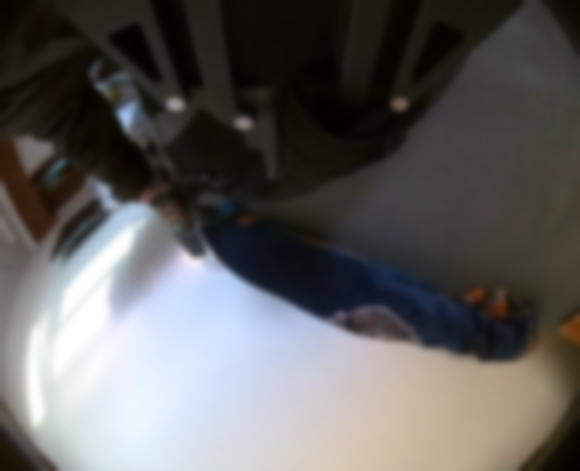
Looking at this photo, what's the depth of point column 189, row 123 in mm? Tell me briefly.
It's about 439 mm away.
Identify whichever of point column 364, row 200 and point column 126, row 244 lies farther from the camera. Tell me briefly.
point column 126, row 244
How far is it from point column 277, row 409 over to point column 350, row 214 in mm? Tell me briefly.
I'd say 318 mm.
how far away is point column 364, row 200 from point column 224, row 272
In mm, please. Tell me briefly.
They're about 371 mm apart.
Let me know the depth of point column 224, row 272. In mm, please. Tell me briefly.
Point column 224, row 272 sits about 508 mm away.
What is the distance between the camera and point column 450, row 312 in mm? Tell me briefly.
Roughly 207 mm from the viewpoint.
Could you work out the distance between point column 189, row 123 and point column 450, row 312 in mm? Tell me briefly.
The distance is about 599 mm.
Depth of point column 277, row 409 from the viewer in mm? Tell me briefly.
The depth is 254 mm.
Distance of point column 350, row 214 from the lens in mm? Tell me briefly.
Estimated at 309 mm.
